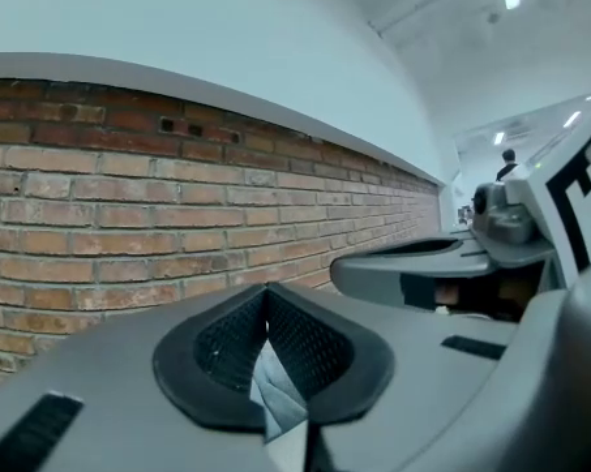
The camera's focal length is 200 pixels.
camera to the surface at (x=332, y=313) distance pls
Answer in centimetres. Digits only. 8.4
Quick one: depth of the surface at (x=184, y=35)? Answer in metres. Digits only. 0.238
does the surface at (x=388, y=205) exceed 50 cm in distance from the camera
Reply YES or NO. YES.
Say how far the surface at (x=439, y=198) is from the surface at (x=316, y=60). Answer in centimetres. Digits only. 260.9
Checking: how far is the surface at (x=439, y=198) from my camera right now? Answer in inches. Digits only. 93.5
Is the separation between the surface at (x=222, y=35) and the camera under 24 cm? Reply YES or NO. NO.
